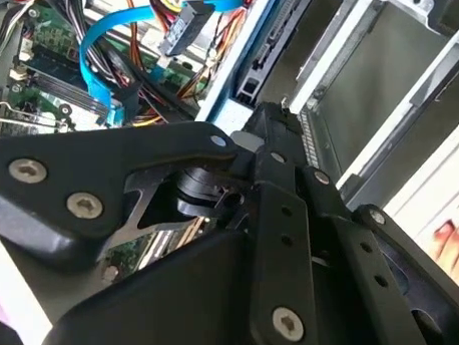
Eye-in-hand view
How long do you think the black connector at pixel [194, 15] is? 0.024 metres
